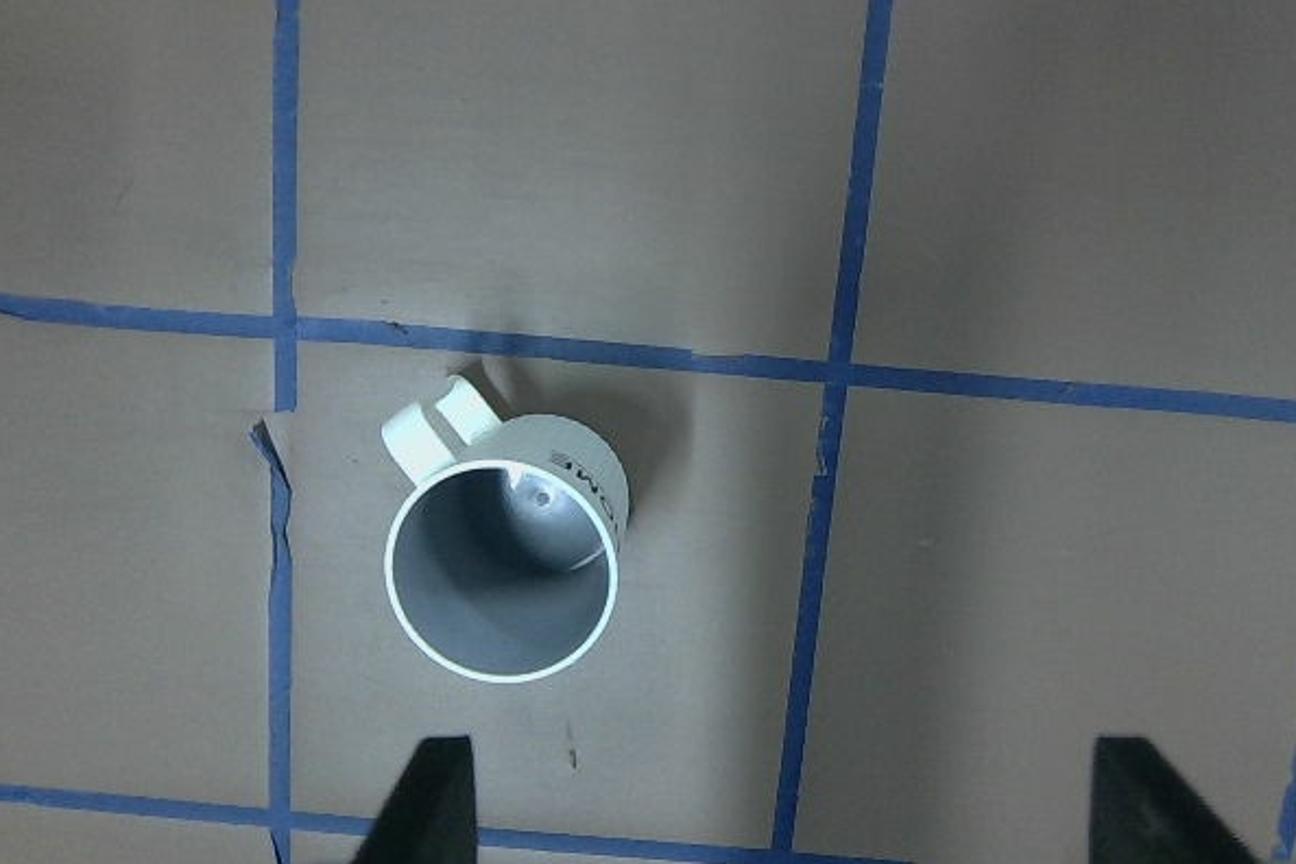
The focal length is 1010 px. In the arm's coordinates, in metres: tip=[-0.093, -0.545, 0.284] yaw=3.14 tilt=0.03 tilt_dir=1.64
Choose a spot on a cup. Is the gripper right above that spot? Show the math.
Cup: pixel (509, 526)
Where the gripper would land: (728, 434)
Offset right in the picture ≈ -0.100 m
Offset up in the picture ≈ -0.040 m
Picture right, in the arm's axes = (cos(yaw), sin(yaw)) = (cos(3.14), sin(3.14)) = (-1.000, 0.002)
Picture up, in the arm's axes = (-sin(yaw), cos(yaw)) = (-0.002, -1.000)
Move = offset right × picture right + offset up × picture up = -0.100 × (-1.000, 0.002) + (-0.040) × (-0.002, -1.000) = (0.100, 0.040) m
New position = tip + move = (-0.093, -0.545) + (0.100, 0.040) = (0.007, -0.505) m
Distance to move = √(0.100² + 0.040²) = 0.108 m
Lined up (within 0.02 m)? 0.108 ≥ 0.02, so no
